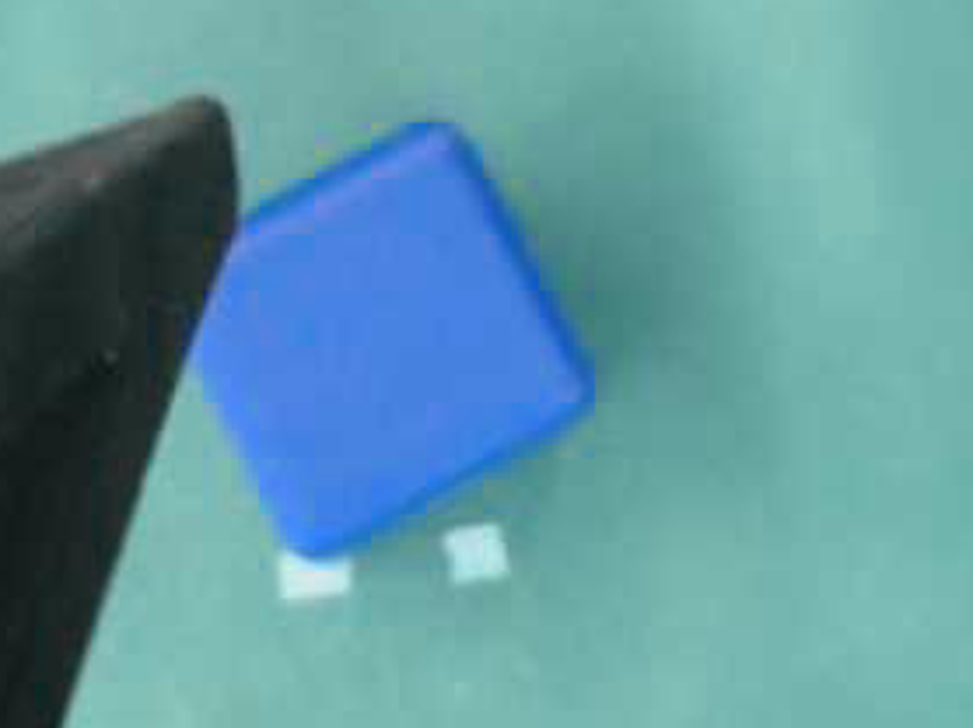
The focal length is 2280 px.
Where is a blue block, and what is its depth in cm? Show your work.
Location: (383, 351)
Opposite edges: (225, 418), (528, 257)
Apparent size = sqrt((528 - 225)^2 + (418 - 257)^2) = 343 px
Real size: about 4.0 cm
Distance from the camera = focal length * real size / apparent size = 2280 * 4.0 / 343 = 26.6 cm
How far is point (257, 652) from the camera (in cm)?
27.9
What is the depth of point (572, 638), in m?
0.284
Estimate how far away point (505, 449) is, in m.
0.265
